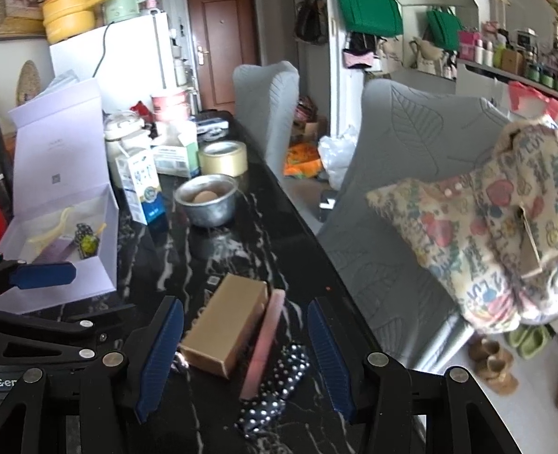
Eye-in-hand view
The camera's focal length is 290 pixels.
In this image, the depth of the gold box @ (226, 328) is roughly 9.6 inches.
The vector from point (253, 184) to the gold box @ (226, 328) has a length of 13.7 inches.
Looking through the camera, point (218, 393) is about 8.9 inches away.
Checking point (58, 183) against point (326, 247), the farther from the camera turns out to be point (326, 247).
